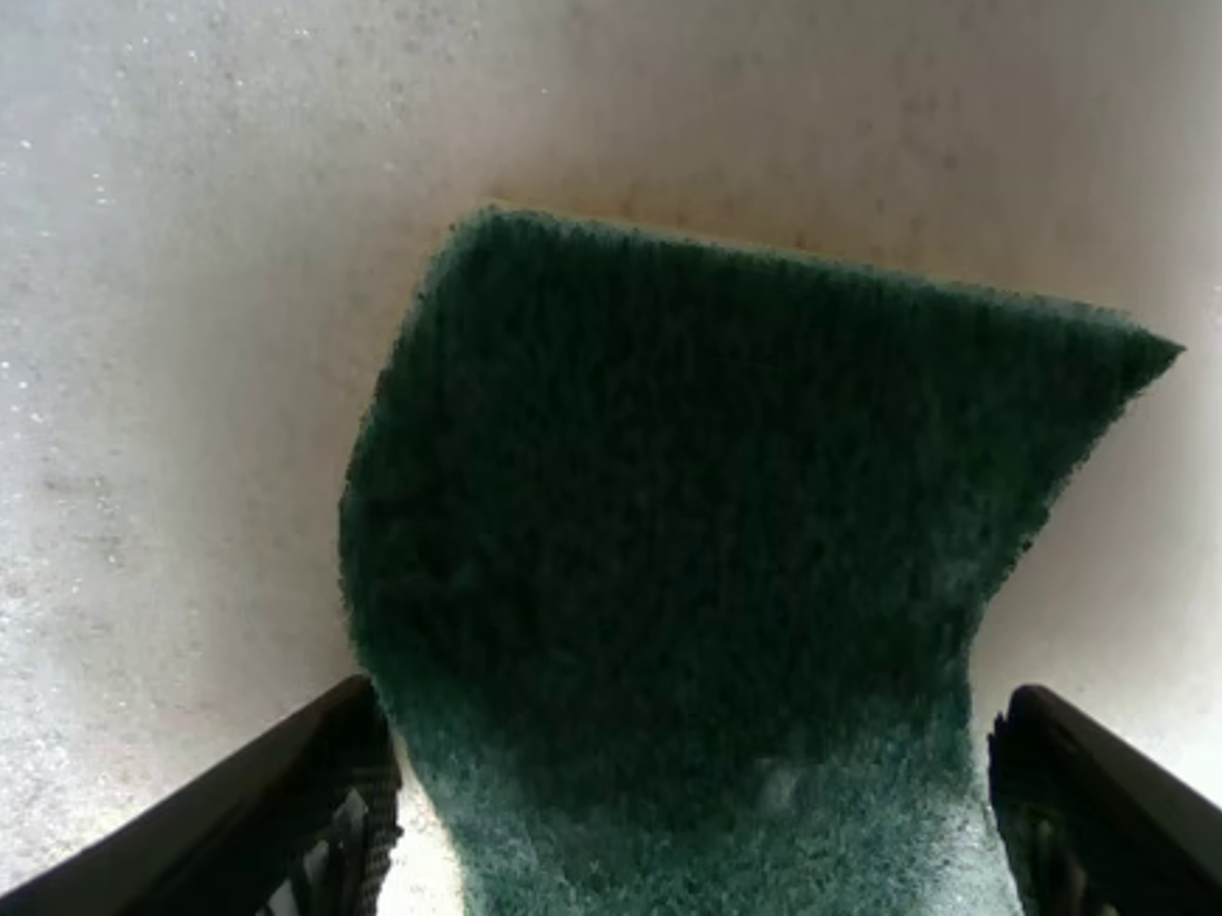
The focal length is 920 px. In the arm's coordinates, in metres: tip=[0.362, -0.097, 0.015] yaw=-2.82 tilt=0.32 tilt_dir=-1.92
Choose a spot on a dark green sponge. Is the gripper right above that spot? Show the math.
Dark green sponge: pixel (717, 552)
Going straight down, the gripper lands at: (687, 734)
Error right in the image ≈ 0.001 m
Error up in the image ≈ 0.023 m
Image right, in the arm's axes = (cos(yaw), sin(yaw)) = (cos(-2.82), sin(-2.82)) = (-0.949, -0.316)
Image up, in the arm's axes = (-sin(yaw), cos(yaw)) = (0.316, -0.949)
Move = error right × image right + error up × image up = 0.001 × (-0.949, -0.316) + 0.023 × (0.316, -0.949) = (0.006, -0.022) m
Goal = tip + move = (0.362, -0.097) + (0.006, -0.022) = (0.368, -0.119) m
Length of the move = √(0.006² + (-0.022)²) = 0.023 m
Lined up (within 0.02 m)? 0.023 ≥ 0.02, so no
